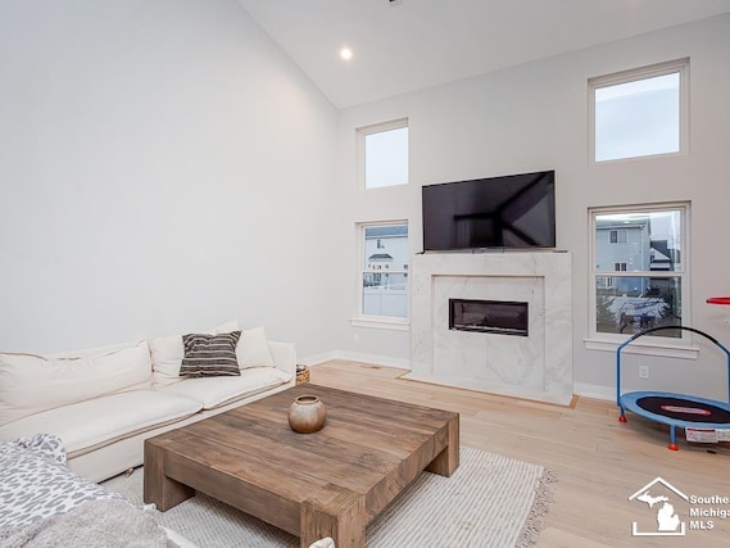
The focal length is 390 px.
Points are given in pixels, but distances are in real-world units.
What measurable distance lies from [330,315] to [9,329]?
356 cm

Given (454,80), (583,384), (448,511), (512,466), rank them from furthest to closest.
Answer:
(454,80) > (583,384) > (512,466) > (448,511)

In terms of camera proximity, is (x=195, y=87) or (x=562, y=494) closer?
(x=562, y=494)

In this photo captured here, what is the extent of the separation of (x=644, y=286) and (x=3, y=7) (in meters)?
5.78

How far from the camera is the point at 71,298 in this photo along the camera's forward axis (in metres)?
3.16

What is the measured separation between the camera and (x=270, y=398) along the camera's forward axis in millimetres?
2829

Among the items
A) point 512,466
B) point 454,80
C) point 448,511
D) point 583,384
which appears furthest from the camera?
point 454,80

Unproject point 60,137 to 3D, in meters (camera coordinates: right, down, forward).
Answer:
(-2.36, -1.05, 3.10)

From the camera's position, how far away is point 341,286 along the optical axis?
19.0 ft

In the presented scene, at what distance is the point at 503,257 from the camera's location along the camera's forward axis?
174 inches

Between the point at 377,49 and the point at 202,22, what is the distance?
1918 mm

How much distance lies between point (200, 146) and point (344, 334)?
3092 millimetres

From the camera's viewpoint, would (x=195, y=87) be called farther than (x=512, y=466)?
Yes

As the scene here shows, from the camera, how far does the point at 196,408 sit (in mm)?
2900

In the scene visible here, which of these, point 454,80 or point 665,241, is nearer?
point 665,241

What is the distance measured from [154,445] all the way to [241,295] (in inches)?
98.2

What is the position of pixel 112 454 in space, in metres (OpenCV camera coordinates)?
(-1.53, 1.10, 2.42)

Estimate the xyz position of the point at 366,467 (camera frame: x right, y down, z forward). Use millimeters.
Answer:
(7, 905, 1845)

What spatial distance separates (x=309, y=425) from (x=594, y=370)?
3.19 m

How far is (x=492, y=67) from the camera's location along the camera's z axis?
4.53m

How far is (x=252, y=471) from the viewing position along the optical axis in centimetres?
182

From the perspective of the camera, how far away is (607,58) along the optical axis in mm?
3948

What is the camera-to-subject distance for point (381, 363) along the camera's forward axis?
17.8 ft
